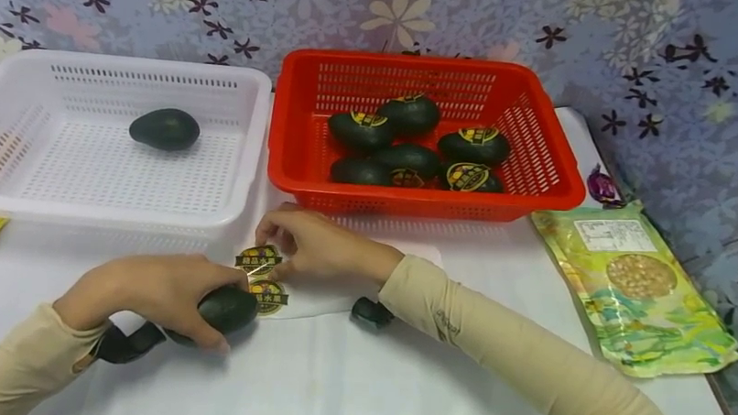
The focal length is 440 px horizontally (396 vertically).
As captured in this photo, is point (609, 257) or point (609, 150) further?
point (609, 150)

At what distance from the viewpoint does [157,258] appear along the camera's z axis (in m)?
0.356

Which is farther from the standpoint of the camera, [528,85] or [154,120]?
[528,85]

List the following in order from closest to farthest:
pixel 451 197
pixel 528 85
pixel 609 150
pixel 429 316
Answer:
pixel 429 316 < pixel 451 197 < pixel 528 85 < pixel 609 150

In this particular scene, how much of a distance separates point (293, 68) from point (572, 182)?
367 mm

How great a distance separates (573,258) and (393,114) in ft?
0.979

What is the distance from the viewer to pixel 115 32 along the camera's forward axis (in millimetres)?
576

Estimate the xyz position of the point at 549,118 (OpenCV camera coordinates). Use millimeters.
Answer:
(222, -124, 578)

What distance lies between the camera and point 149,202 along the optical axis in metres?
0.531

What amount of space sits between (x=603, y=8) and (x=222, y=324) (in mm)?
628

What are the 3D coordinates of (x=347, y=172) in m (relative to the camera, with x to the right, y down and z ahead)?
(-0.027, -0.048, 0.544)

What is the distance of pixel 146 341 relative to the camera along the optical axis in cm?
37.2

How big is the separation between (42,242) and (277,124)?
1.035 feet

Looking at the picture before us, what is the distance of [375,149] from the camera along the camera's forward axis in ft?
1.930

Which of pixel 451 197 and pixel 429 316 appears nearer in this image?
pixel 429 316

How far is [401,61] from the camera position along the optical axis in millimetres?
622

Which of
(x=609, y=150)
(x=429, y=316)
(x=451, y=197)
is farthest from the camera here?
(x=609, y=150)

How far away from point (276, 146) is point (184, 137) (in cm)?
17.1

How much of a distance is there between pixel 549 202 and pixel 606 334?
15.9 cm

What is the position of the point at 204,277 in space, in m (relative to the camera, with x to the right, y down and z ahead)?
(-0.147, 0.069, 0.384)

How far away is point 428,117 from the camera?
2.047 ft

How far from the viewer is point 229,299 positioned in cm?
41.2

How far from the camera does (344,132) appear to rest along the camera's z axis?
0.593 metres
